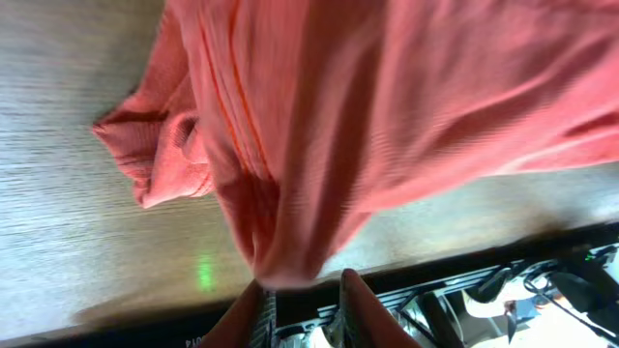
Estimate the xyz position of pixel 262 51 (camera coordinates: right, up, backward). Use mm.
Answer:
(-15, 37, -95)

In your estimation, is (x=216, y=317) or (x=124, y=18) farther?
(x=216, y=317)

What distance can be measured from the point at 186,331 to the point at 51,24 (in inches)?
9.55

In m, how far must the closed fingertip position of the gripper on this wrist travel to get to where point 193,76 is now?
0.077

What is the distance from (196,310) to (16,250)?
5.75 inches

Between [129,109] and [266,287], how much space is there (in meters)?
0.088

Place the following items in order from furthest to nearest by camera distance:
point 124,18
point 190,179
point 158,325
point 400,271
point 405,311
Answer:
point 405,311, point 400,271, point 158,325, point 190,179, point 124,18

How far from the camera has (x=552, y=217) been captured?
377 mm

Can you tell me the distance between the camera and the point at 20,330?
0.210m

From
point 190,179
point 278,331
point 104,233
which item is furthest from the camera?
point 278,331

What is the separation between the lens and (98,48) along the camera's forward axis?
0.340 feet

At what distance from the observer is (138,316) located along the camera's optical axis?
0.246 metres

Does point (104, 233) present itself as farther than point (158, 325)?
No

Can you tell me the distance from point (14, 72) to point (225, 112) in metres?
0.069

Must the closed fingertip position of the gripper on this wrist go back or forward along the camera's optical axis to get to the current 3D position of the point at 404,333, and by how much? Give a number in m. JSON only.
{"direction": "back", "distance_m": 0.035}

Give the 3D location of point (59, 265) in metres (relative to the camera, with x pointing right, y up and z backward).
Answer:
(-0.141, -0.051, -0.175)

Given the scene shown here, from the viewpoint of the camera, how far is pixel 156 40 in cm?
10.7

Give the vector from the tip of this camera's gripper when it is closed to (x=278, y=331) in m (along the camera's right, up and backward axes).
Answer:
(-0.030, -0.114, -0.199)

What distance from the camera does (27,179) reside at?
0.131 m

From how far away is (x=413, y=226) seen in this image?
27.8cm

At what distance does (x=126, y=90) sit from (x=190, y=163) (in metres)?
0.035

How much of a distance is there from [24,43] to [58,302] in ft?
0.578

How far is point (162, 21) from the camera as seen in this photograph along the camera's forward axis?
10.3 centimetres

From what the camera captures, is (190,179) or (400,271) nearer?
(190,179)

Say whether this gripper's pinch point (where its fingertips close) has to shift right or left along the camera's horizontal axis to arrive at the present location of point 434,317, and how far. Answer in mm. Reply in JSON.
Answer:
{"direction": "right", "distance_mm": 143}

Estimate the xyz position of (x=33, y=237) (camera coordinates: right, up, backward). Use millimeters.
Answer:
(-138, -31, -154)

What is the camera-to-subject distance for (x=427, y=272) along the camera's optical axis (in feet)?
1.186
